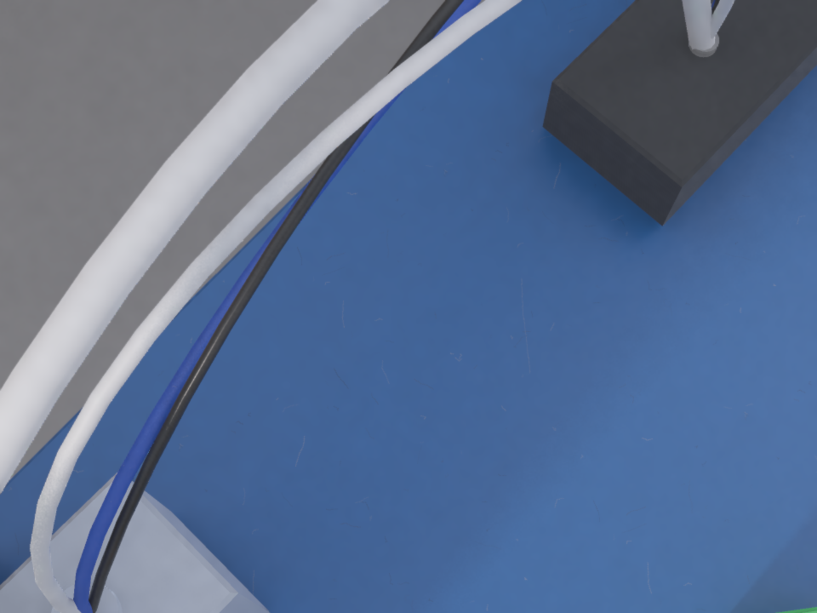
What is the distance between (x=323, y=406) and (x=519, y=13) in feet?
0.77

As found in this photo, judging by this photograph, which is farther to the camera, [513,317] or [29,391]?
[513,317]

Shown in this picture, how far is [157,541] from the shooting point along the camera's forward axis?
1.455ft

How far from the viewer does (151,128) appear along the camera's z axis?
1.53 metres

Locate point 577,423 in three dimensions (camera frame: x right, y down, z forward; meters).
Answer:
(0.079, 0.055, 0.562)

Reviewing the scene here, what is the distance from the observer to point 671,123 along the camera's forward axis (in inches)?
21.84

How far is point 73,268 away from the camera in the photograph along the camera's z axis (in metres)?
1.47

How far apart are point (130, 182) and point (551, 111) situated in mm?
1008

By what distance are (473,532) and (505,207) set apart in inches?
6.35

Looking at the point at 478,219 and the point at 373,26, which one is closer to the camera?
the point at 478,219

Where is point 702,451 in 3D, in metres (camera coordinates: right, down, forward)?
(0.136, 0.067, 0.558)

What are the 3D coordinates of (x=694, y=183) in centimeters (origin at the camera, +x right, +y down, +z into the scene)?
(13.5, -5.8, 57.0)

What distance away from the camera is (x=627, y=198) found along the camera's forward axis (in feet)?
1.96

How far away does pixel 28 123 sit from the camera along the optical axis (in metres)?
1.53

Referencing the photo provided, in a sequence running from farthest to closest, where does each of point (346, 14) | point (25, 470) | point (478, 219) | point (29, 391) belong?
point (478, 219) > point (25, 470) > point (346, 14) > point (29, 391)

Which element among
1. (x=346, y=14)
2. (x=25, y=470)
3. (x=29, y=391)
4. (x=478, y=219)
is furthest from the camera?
(x=478, y=219)

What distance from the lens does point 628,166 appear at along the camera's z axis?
1.873 feet

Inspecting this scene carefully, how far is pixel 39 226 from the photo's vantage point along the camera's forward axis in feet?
4.88

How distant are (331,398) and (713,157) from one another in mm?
211

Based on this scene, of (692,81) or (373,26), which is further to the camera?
(373,26)

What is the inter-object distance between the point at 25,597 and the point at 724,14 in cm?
37.8

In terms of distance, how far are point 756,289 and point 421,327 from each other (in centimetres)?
16.3

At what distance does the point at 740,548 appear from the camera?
0.54 metres
